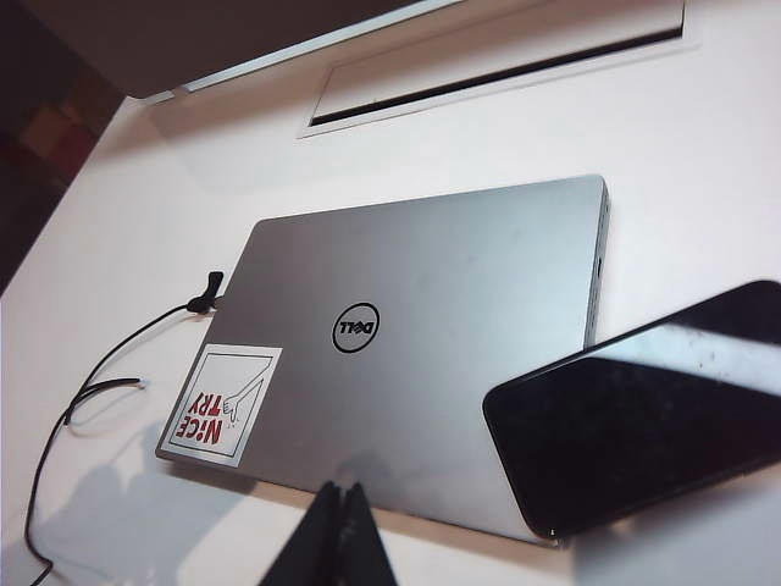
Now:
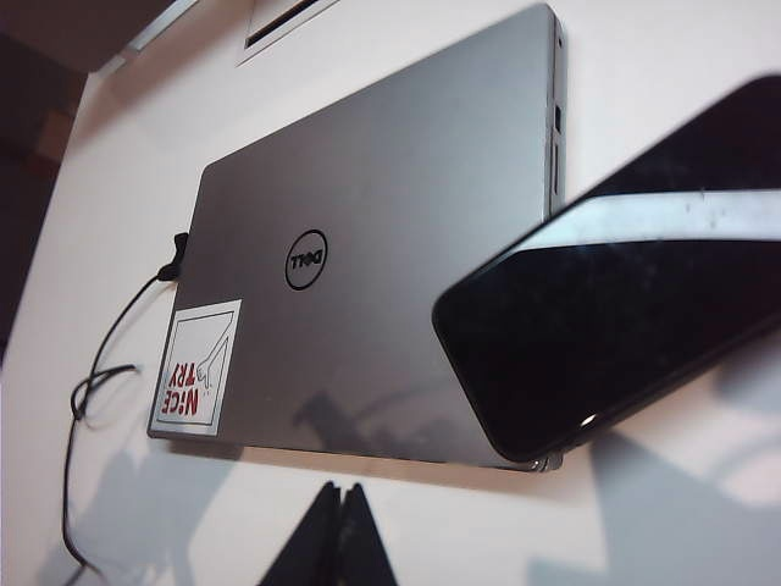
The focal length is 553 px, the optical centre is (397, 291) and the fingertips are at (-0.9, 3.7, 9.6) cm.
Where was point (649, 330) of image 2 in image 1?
[664, 451]
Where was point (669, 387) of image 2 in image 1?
[671, 500]
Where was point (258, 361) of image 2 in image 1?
[292, 408]
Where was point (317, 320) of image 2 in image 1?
[360, 384]
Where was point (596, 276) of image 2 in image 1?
[625, 401]
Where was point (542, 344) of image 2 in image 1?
[576, 447]
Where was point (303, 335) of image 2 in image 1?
[344, 393]
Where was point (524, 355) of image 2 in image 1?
[560, 453]
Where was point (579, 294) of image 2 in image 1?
[610, 412]
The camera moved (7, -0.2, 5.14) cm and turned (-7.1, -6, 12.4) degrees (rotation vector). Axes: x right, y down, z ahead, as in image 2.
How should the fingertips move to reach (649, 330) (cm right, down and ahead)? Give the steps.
Match in image 1: (664, 451)
Lens distortion: small
Corrected for the turn = (664, 451) rotated by (7.1, 6, -12.4) degrees = (755, 318)
Disparity in x = 755 - 649 = 106 px
Pixels from centre = 755 - 397 = 358 px
Depth = (focal length * move right - pixels from centre * move ahead) / disparity = (553 * 7 - 358 * 5.14) / 106 = (3871 - 1840.12) / 106 = 2030.88 / 106 = 19.2 cm
Right of the camera = (x - centre x) * depth / focal length = (649 - 397) * 19.2 / 553 = 8.7 cm
Down from the camera = (y - centre y) * depth / focal length = (330 - 291) * 19.2 / 553 = 1.4 cm
Offset = (right, down, depth) - fingertips = (8.7, 1.4, 19.2) - (-0.9, 3.7, 9.6) = (9.6, -2.3, 9.6) cm
Between the fingers? no
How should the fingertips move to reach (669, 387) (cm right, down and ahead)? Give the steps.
Match in image 1: (671, 500)
Lens distortion: small
Corrected for the turn = (671, 500) rotated by (7.1, 6, -12.4) degrees = (770, 365)
Disparity in x = 770 - 669 = 101 px
Pixels from centre = 770 - 397 = 373 px
Depth = (focal length * move right - pixels from centre * move ahead) / disparity = (553 * 7 - 373 * 5.14) / 101 = (3871 - 1917.22) / 101 = 1953.78 / 101 = 19.3 cm
Right of the camera = (x - centre x) * depth / focal length = (669 - 397) * 19.3 / 553 = 9.5 cm
Down from the camera = (y - centre y) * depth / focal length = (387 - 291) * 19.3 / 553 = 3.4 cm
Offset = (right, down, depth) - fingertips = (9.5, 3.4, 19.3) - (-0.9, 3.7, 9.6) = (10.4, -0.3, 9.7) cm
Between the fingers? no
